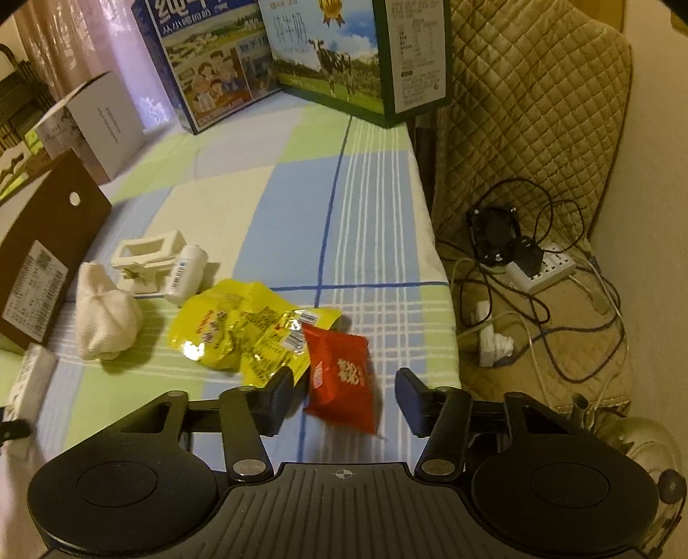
The segment joining the blue milk carton case at 209,49 and the small white bottle at 185,278 has a length of 40.5 cm.
In camera coordinates, the blue milk carton case at 209,49 has a depth of 36.1 cm.
Between the yellow packet at 240,327 and the cow at 328,59, the distance is 35.9 cm.
The longest side of the red sweet is approximately 5.3 cm.
The cow at 328,59 lies at roughly 33.6 cm from the camera.
